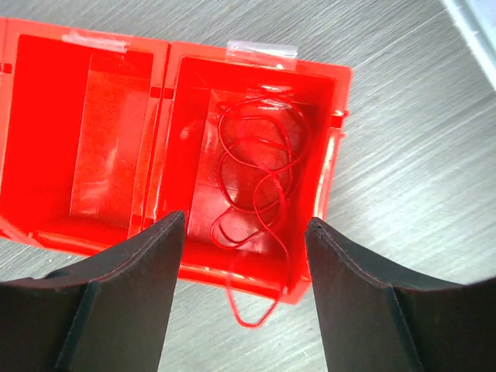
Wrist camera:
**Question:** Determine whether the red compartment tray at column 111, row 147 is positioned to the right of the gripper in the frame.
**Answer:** no

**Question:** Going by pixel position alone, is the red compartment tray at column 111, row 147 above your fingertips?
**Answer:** yes

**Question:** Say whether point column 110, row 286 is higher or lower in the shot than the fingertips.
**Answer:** lower

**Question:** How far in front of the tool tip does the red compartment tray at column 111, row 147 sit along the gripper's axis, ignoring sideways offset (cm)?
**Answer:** 12.9 centimetres

